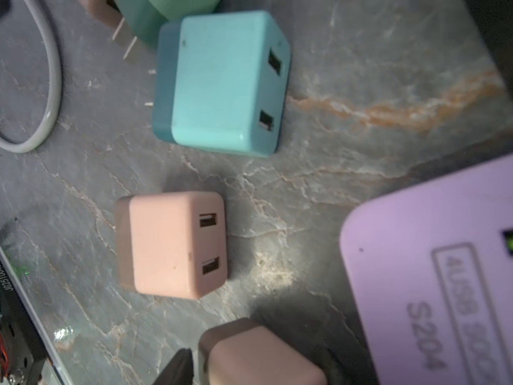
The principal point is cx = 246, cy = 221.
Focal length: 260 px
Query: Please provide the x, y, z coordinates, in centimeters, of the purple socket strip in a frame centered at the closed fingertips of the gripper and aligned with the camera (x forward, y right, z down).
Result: [-4.4, 4.5, -4.0]
